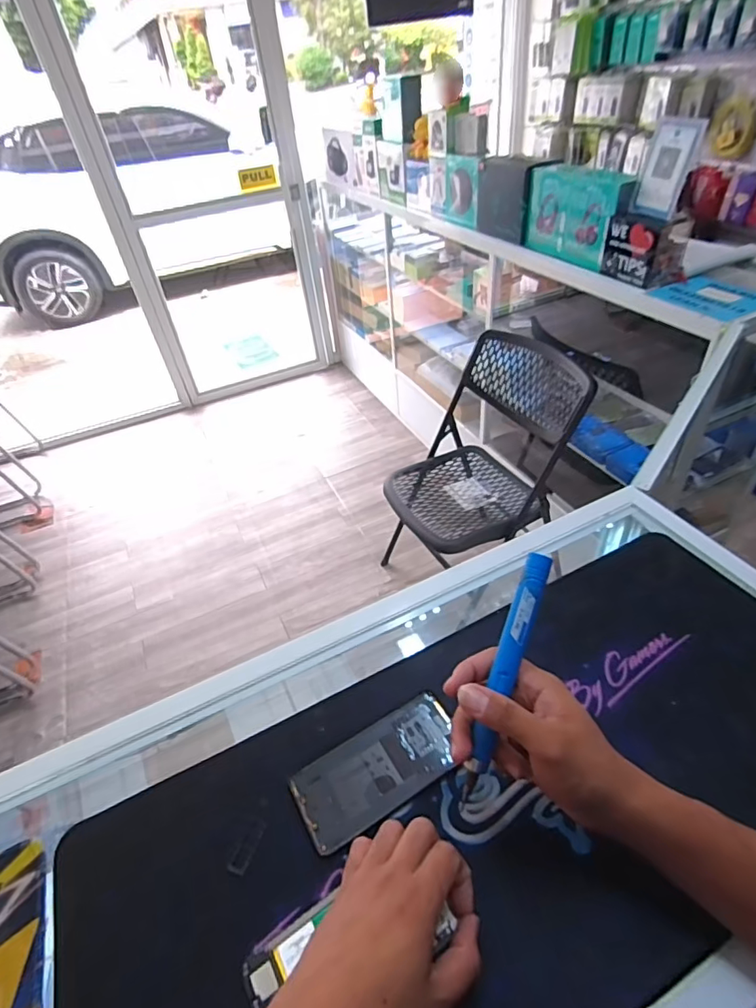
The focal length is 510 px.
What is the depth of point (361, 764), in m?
0.448
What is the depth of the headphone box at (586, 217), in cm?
136.1
